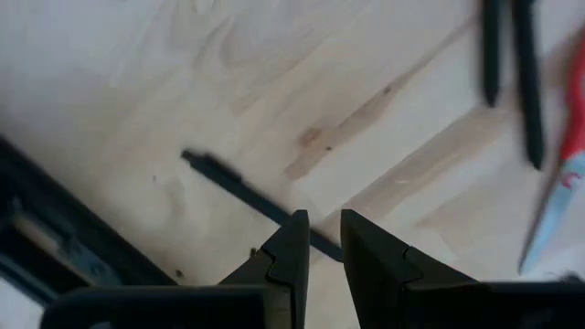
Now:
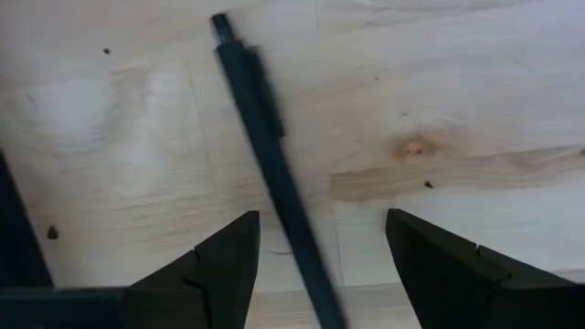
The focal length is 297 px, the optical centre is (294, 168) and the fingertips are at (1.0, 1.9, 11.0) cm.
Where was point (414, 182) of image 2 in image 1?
[322, 151]
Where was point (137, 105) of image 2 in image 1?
[180, 193]
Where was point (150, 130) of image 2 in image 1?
[192, 201]
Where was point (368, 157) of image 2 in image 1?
[294, 152]
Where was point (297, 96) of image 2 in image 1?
[243, 151]
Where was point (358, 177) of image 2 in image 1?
[296, 164]
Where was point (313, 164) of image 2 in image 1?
[270, 173]
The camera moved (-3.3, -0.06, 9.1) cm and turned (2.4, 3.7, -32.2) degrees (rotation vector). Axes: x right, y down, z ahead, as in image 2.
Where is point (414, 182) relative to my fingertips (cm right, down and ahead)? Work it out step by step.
In image 1: (322, 151)
Lens distortion: small
Corrected for the turn = (322, 151) rotated by (-2.4, -3.7, 32.2) degrees = (305, 175)
Parallax in x = 305 - 414 = -109 px
Pixels from centre = 305 - 294 = 11 px
Depth = (focal length * move right - pixels from centre * move ahead) / parallax = (297 * (-3.3) - 11 * 9.1) / (-109) = (-980.1 - 100.1) / (-109) = -1080.2 / (-109) = 9.9 cm
Right of the camera = (x - centre x) * depth / focal length = (414 - 294) * 9.9 / 297 = 4.0 cm
Down from the camera = (y - centre y) * depth / focal length = (182 - 168) * 9.9 / 297 = 0.5 cm
From the fingertips = (right, down, depth) - fingertips = (4.0, 0.5, 9.9) - (1.0, 1.9, 11.0) = (3.0, -1.4, -1.1) cm
Between the fingers? maybe
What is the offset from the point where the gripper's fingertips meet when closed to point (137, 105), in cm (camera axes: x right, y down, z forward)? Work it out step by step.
In image 1: (180, 193)
Lens distortion: small
Corrected for the turn = (180, 193) rotated by (-2.4, -3.7, 32.2) degrees = (159, 134)
Parallax in y = 134 - 105 = 29 px
Pixels from centre = 134 - 168 = -34 px
Depth = (focal length * move down - pixels from centre * move ahead) / parallax = (297 * (-0.06) - (-34) * 9.1) / 29 = (-17.82 - (-309.4)) / 29 = 291.58 / 29 = 10.1 cm
Right of the camera = (x - centre x) * depth / focal length = (137 - 294) * 10.1 / 297 = -5.3 cm
Down from the camera = (y - centre y) * depth / focal length = (105 - 168) * 10.1 / 297 = -2.1 cm
From the fingertips = (right, down, depth) - fingertips = (-5.3, -2.1, 10.1) - (1.0, 1.9, 11.0) = (-6.3, -4.0, -0.9) cm
Between the fingers? no
